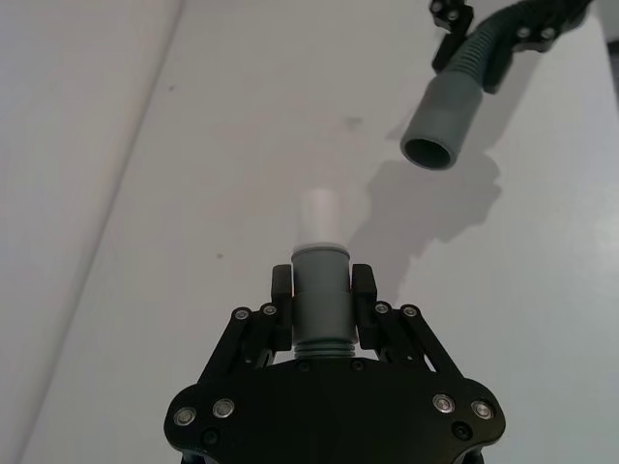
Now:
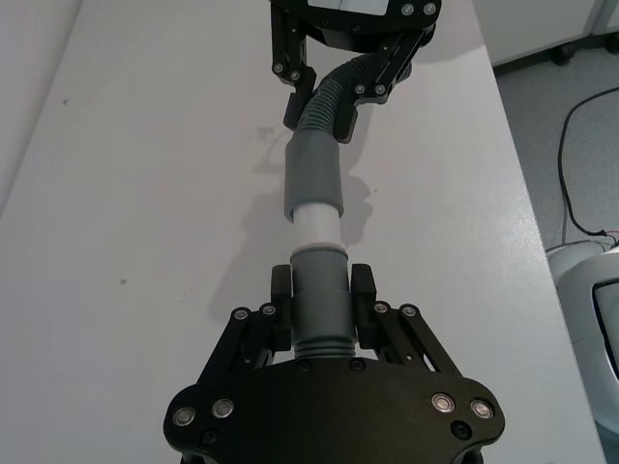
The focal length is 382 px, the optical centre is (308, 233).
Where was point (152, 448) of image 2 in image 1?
hidden
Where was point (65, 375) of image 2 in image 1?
[178, 337]
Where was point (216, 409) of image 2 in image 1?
on the gripper
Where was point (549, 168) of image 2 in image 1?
out of view
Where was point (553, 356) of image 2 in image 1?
out of view
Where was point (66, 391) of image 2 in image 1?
[179, 351]
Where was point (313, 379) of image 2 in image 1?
on the gripper
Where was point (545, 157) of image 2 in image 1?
out of view
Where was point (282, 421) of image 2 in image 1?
on the gripper
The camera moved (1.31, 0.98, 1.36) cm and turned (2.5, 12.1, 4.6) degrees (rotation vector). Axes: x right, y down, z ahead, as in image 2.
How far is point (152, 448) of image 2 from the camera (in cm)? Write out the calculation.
In image 1: hidden, so can't triangulate
Estimated depth ≈ 27.4 cm
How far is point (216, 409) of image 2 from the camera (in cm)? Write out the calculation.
In image 1: it moves with the camera, so can't triangulate
Estimated depth ≈ 10.3 cm
